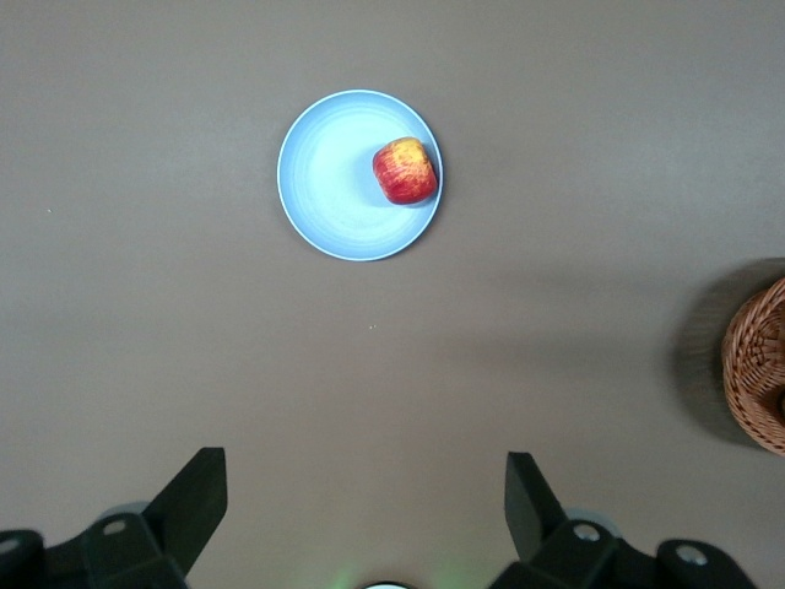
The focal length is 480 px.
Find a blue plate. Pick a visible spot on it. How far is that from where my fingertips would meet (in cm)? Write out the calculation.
Where the fingertips would meet: pixel (366, 479), depth ≈ 16.4 cm
Blue plate: pixel (333, 184), depth ≈ 59.0 cm
Ahead = object depth − fingertip depth = 59.0 − 16.4 = 42.6 cm
Right of the fingertips ≈ -6.8 cm
Down from the fingertips ≈ -20.5 cm
Total distance = √(ahead² + right² + down²) = √(42.6² + (-6.8)² + (-20.5)²) = 47.8 cm
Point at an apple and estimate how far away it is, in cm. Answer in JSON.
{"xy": [405, 169], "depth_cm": 51.3}
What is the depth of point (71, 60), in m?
0.591
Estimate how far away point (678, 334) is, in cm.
60.2
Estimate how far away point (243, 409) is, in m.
0.660
